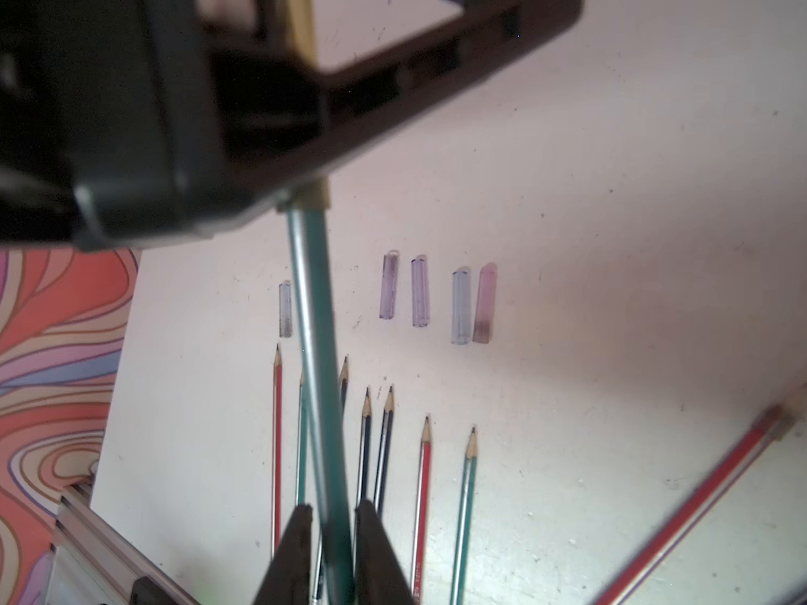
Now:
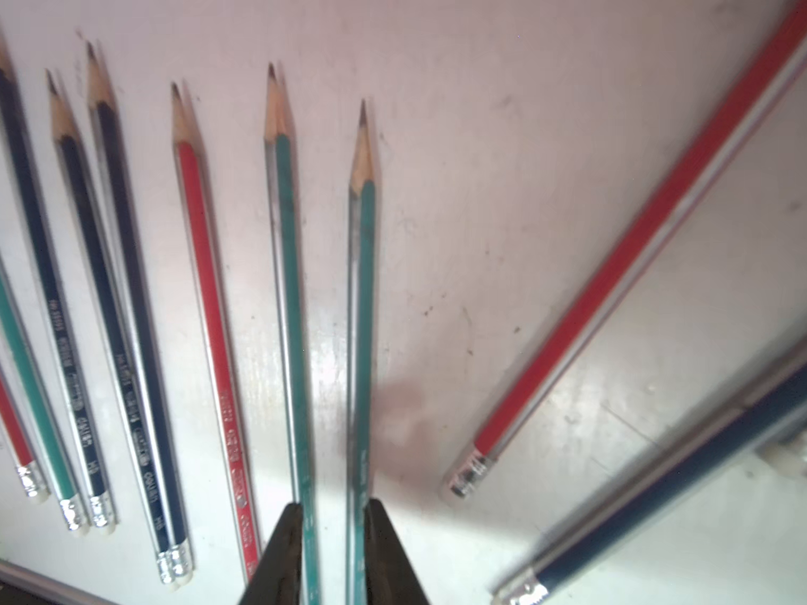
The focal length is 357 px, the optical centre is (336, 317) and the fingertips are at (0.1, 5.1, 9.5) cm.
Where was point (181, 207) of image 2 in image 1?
[418, 468]
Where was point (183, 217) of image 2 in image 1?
[418, 473]
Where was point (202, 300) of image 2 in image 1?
[418, 511]
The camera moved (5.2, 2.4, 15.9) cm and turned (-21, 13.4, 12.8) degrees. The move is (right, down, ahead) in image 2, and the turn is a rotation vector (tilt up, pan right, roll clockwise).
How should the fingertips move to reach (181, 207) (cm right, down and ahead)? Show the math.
In image 1: (418, 468)
Lens distortion: small
With the camera's turn undone = (418, 468) rotated by (21, -13.4, -12.8) degrees = (344, 317)
Disparity in x = 344 - 181 = 163 px
Pixels from centre = 344 - 336 = 8 px
Depth = (focal length · move right - pixels from centre · move ahead) / disparity = (357 · 5.2 - 8 · 15.9) / 163 = (1856.4 - 127.2) / 163 = 1729.2 / 163 = 10.6 cm
Right of the camera ≈ -4.6 cm
Down from the camera ≈ -3.1 cm
From the fingertips = (right, down, depth) - fingertips = (-4.6, -3.1, 10.6) - (0.1, 5.1, 9.5) = (-4.7, -8.2, 1.1) cm
Would the fingertips close on that exact spot? no
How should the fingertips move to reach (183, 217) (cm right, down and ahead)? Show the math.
In image 1: (418, 473)
Lens distortion: small
With the camera's turn undone = (418, 473) rotated by (21, -13.4, -12.8) degrees = (345, 321)
Disparity in x = 345 - 183 = 162 px
Pixels from centre = 345 - 336 = 9 px
Depth = (focal length · move right - pixels from centre · move ahead) / disparity = (357 · 5.2 - 9 · 15.9) / 162 = (1856.4 - 143.1) / 162 = 1713.3 / 162 = 10.6 cm
Right of the camera ≈ -4.5 cm
Down from the camera ≈ -2.8 cm
From the fingertips = (right, down, depth) - fingertips = (-4.5, -2.8, 10.6) - (0.1, 5.1, 9.5) = (-4.6, -7.9, 1.1) cm
Would the fingertips close on that exact spot? no
